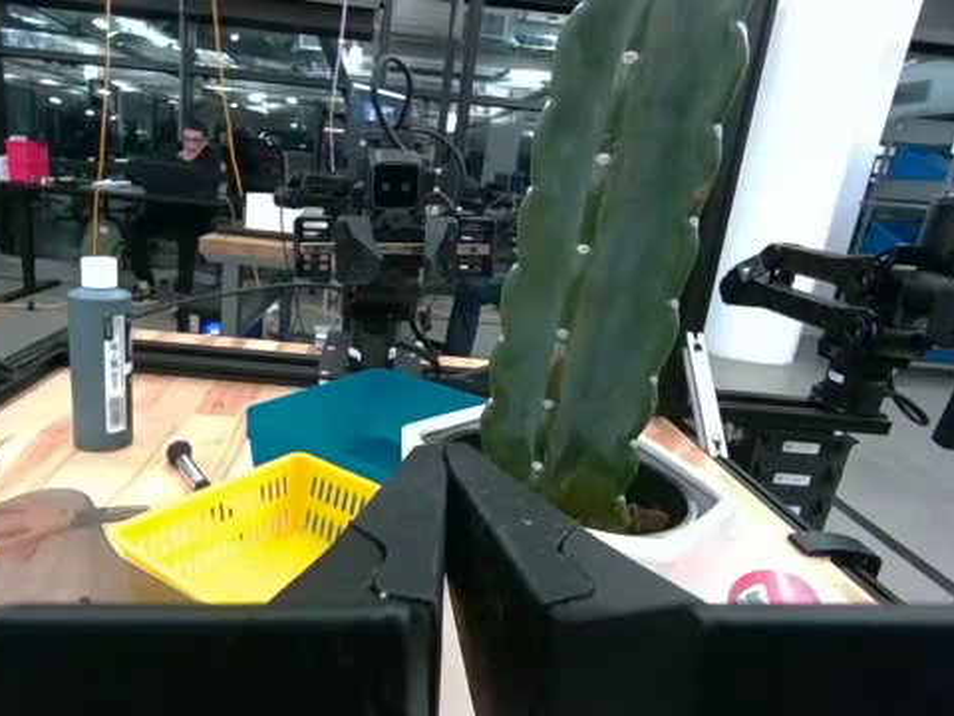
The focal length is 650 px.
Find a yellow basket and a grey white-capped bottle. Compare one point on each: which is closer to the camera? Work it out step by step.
Yellow basket: at (229, 543), depth ≈ 41.1 cm
Grey white-capped bottle: at (100, 309), depth ≈ 53.0 cm
Compare the depths: 41.1 < 53.0
Closer: yellow basket
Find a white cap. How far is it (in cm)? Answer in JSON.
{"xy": [96, 265], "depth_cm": 53.3}
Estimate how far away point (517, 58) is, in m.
4.707
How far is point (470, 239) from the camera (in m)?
0.594
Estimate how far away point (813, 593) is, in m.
0.389
